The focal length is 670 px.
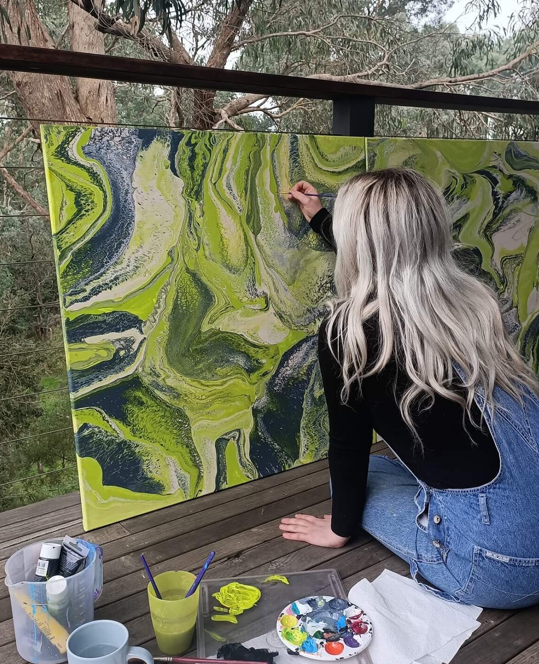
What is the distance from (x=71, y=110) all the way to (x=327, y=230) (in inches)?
178

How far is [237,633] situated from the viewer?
1358mm

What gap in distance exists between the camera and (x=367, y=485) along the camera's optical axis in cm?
169

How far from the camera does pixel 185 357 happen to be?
1.84m

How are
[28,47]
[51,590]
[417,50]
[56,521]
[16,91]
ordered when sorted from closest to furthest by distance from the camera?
[51,590]
[28,47]
[56,521]
[16,91]
[417,50]

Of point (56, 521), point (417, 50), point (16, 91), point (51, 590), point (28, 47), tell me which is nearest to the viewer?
point (51, 590)

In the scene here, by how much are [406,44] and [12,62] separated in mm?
6430

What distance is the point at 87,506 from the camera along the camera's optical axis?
68.2 inches

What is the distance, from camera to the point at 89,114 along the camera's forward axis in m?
5.90

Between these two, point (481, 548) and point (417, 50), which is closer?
point (481, 548)

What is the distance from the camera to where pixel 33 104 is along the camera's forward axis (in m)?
5.79

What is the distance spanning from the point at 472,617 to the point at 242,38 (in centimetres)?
587

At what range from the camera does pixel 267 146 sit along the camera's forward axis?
1.90 metres

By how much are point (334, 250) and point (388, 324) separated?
2.55 feet

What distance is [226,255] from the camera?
1.88m

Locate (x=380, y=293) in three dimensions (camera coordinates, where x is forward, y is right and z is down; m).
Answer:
(1.38, 0.23, -0.08)

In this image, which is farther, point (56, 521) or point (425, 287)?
point (56, 521)

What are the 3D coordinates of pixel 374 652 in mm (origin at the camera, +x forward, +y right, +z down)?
(1303, 199, 605)

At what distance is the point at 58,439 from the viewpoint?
248 inches

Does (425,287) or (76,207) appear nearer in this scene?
(425,287)

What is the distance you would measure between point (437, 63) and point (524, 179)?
548 cm

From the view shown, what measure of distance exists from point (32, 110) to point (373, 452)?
4.94 metres

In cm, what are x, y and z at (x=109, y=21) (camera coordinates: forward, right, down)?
(561, -135, -262)
